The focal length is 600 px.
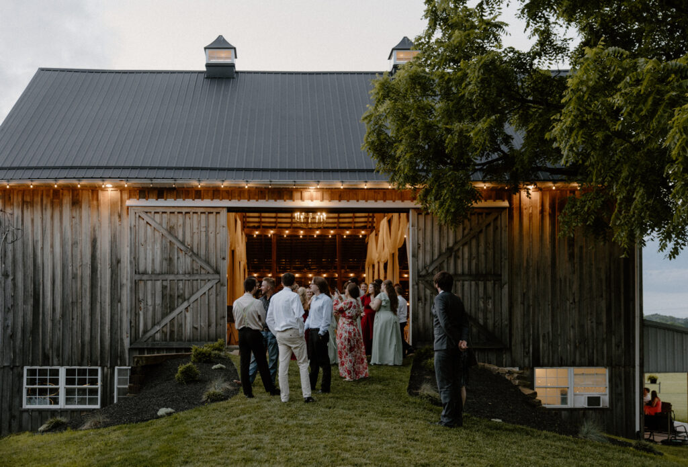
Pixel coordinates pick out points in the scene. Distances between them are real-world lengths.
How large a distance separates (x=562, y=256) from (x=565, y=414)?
360 centimetres

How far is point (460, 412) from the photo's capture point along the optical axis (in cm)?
775

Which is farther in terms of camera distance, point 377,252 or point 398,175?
point 377,252

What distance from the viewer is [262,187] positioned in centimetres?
1321

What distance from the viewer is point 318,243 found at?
23.9m

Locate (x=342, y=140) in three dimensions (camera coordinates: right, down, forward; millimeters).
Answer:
(-25, -2289, 14781)

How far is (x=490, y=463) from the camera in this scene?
6.43m

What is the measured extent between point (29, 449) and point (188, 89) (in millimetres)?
11343

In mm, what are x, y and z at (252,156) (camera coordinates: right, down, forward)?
(-2147, -1793, 14016)

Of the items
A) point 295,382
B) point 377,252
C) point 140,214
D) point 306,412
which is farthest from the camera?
point 377,252

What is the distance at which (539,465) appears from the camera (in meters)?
6.58

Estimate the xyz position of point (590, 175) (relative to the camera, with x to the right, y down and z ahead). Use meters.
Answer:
(3.73, -0.87, 9.04)

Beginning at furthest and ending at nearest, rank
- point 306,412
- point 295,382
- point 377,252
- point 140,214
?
point 377,252, point 140,214, point 295,382, point 306,412

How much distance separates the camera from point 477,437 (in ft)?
23.9

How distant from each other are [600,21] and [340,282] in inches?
614

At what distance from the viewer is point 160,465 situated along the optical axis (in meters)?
6.40

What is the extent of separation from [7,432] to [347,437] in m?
9.63

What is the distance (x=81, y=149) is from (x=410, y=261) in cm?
798

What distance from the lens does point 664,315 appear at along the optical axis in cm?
4809

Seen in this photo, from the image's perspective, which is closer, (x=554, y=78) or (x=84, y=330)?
(x=554, y=78)

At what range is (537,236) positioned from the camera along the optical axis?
13570mm

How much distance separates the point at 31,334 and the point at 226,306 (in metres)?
4.31

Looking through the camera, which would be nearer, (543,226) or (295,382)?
(295,382)
